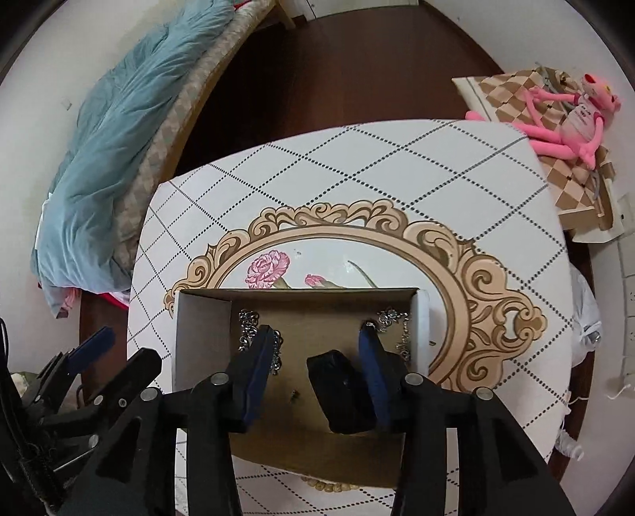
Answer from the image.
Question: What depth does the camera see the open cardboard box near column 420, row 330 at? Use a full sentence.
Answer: Judging by eye, the open cardboard box near column 420, row 330 is 0.112 meters from the camera.

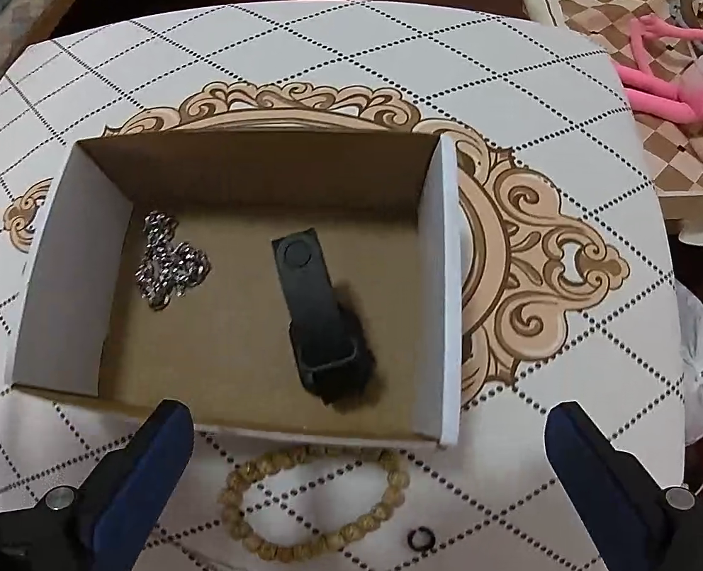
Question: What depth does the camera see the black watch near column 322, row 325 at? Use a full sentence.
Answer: Judging by eye, the black watch near column 322, row 325 is 0.165 meters from the camera.

